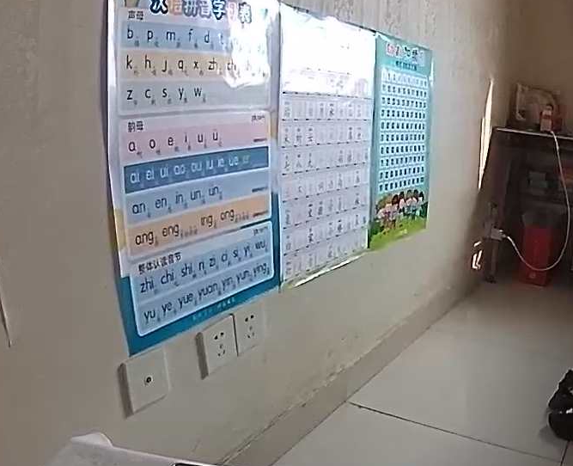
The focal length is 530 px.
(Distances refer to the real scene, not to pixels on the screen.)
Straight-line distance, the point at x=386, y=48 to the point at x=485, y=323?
Approximately 1.08m.
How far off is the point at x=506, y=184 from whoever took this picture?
Approximately 2.36m.
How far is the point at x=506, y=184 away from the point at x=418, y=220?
Approximately 0.97m.
